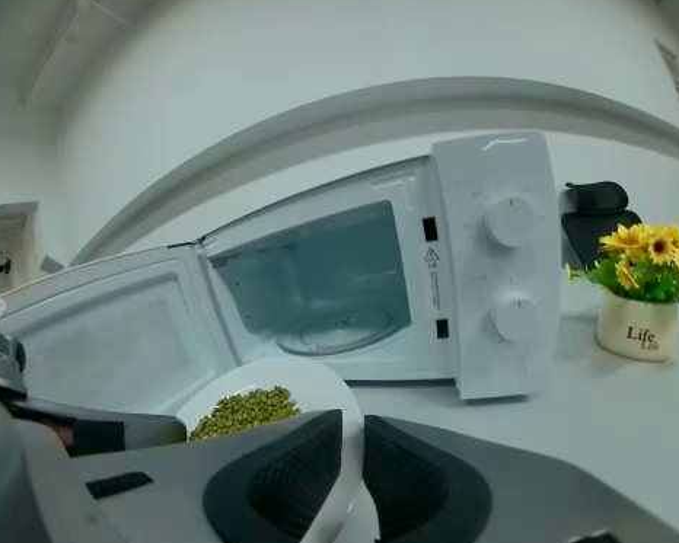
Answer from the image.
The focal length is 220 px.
**If I'm looking through this camera, how far away is the spot at (356, 232)? Use a full sentence.**
The spot at (356, 232) sits 493 millimeters from the camera.

**Which one is more in the foreground, the spot at (155, 299) or the spot at (277, 156)? Use a full sentence.**
Out of the spot at (155, 299) and the spot at (277, 156), closest to the camera is the spot at (155, 299).

**Could you work out the distance between the spot at (233, 395) and the spot at (356, 232)? Use a full sentence.**
The actual distance between the spot at (233, 395) and the spot at (356, 232) is close to 411 millimeters.

**please estimate depth for the spot at (168, 258)
Use a full sentence.**
From the lens, the spot at (168, 258) is about 270 millimeters away.

**Is the gap between the camera and the spot at (233, 395) smaller than 300 millimeters? Write 1 for yes and 0 for no.**
1

**Depth estimate for the spot at (503, 178), please. Use a full sentence.**
The picture puts the spot at (503, 178) at a depth of 141 millimeters.

**Give the depth of the spot at (379, 117) relative to the camera. Use a full sentence.**
The spot at (379, 117) sits 832 millimeters from the camera.

